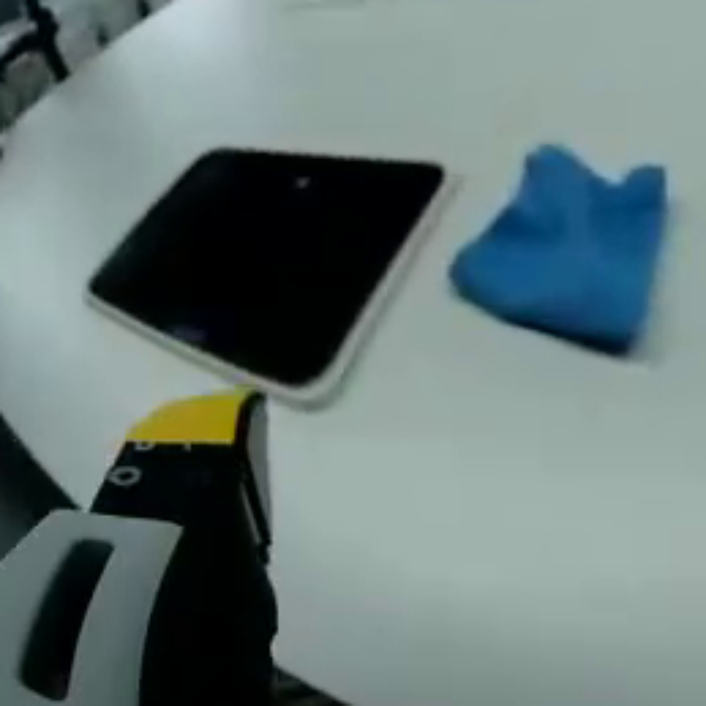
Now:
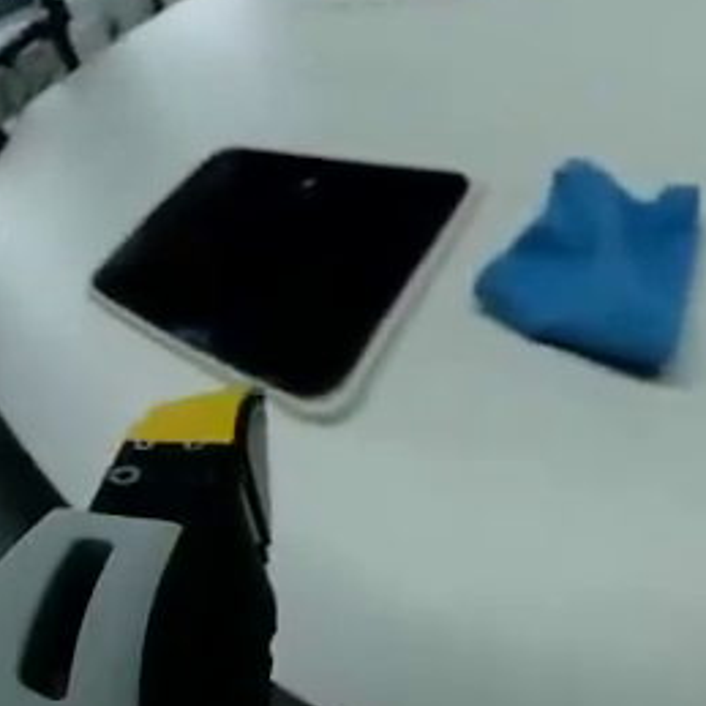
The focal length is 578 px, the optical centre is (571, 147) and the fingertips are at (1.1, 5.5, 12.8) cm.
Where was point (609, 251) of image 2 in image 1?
[577, 232]
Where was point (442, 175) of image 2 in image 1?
[420, 167]
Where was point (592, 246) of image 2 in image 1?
[561, 228]
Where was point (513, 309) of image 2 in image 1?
[487, 292]
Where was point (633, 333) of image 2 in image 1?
[603, 312]
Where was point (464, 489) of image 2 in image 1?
[444, 469]
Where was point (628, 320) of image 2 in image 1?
[598, 299]
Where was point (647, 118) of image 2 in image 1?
[618, 102]
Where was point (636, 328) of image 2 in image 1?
[606, 307]
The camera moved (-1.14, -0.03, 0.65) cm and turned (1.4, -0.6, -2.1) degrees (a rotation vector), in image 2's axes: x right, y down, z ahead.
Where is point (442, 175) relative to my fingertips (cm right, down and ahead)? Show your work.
In image 1: (420, 167)
Lens distortion: too large to triangulate
Depth ~ 32.4 cm
Right of the camera = (x - centre x) * depth / focal length = (442 - 571) * 32.4 / 578 = -7.2 cm
Down from the camera = (y - centre y) * depth / focal length = (175 - 147) * 32.4 / 578 = 1.6 cm
From the fingertips = (right, down, depth) - fingertips = (-7.2, 1.6, 32.4) - (1.1, 5.5, 12.8) = (-8.3, -3.9, 19.6) cm
Would closing now pinch that exact spot? no
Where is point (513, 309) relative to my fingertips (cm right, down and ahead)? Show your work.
In image 1: (487, 292)
Lens distortion: small
With the camera's turn undone = (487, 292) rotated by (-1.4, 0.6, 2.1) degrees = (487, 304)
Shift in x = 487 - 513 = -26 px
Pixels from centre = 487 - 571 = -84 px
Depth = (focal length * move right - pixels from centre * move ahead) / shift = (578 * (-1.14) - (-84) * 0.65) / (-26) = (-658.92 - (-54.6)) / (-26) = -604.32 / (-26) = 23.2 cm
Right of the camera ~ -2.4 cm
Down from the camera ~ 6.7 cm
From the fingertips = (right, down, depth) - fingertips = (-2.4, 6.7, 23.2) - (1.1, 5.5, 12.8) = (-3.5, 1.2, 10.4) cm
Would closing now pinch that exact spot? no
